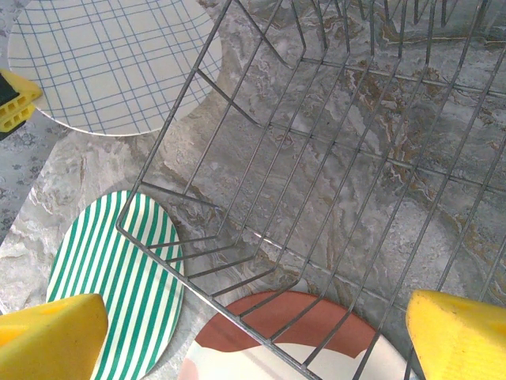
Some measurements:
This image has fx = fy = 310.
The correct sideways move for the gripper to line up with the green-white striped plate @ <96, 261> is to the left.
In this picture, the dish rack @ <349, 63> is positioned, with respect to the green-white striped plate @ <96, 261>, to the right.
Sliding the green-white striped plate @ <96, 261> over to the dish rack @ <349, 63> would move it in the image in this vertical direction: up.
